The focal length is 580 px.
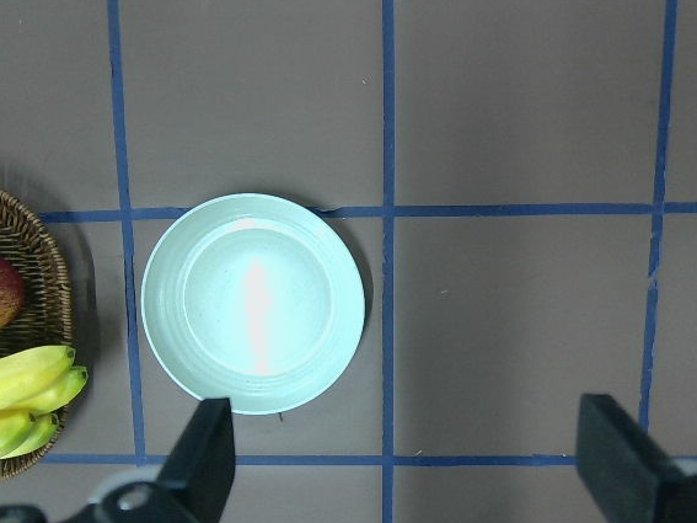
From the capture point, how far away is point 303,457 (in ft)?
1.80

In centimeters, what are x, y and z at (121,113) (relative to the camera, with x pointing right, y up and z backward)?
(-20.1, 13.1, -51.6)

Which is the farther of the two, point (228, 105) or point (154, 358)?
point (154, 358)

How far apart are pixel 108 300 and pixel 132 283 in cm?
2.8

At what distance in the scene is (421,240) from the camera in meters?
0.52

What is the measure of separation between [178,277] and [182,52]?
0.20 meters

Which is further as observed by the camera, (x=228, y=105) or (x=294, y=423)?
(x=294, y=423)

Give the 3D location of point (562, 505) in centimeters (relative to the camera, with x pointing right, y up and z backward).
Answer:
(20.5, -23.3, -54.2)

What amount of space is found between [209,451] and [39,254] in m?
0.47

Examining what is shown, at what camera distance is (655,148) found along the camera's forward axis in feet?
1.63

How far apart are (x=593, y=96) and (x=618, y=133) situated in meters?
0.04

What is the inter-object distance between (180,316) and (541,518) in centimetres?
39.3

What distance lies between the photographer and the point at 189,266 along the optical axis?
52.2cm

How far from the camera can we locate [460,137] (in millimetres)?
504

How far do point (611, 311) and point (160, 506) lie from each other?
0.50 m

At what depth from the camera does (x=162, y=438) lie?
553mm

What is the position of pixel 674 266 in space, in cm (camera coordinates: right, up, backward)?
(29.3, -0.4, -50.9)

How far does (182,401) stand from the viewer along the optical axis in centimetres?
54.7

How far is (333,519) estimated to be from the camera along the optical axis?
1.820 ft

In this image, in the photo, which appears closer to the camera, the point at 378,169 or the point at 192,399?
the point at 378,169

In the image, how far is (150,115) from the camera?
0.52m
